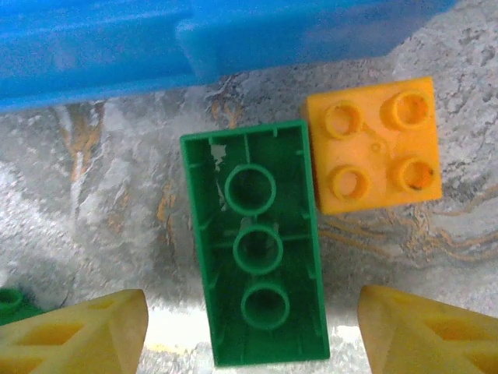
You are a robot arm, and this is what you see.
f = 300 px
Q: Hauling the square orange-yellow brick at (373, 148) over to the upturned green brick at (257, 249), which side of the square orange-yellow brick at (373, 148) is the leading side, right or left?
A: left
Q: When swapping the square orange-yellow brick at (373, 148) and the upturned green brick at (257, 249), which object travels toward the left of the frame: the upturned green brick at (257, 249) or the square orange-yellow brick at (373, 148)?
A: the square orange-yellow brick
